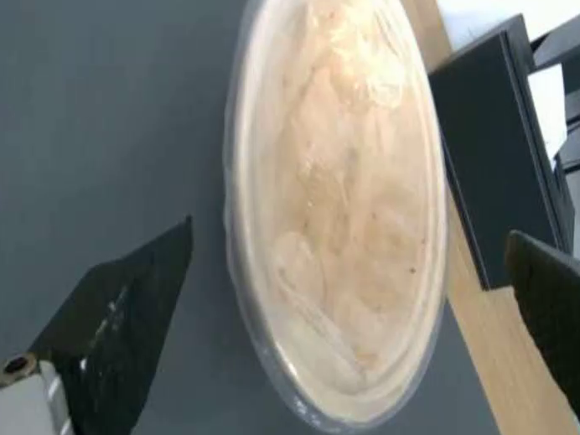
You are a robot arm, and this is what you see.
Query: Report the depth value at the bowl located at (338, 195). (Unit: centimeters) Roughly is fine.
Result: 25
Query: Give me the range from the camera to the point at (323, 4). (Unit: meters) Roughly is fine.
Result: 0.23
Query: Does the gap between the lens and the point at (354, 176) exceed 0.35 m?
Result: no
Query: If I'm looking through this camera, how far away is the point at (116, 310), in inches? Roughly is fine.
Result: 4
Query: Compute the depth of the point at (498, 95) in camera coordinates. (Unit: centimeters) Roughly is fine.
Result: 39
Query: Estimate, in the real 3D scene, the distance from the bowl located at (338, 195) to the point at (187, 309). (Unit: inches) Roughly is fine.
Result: 4
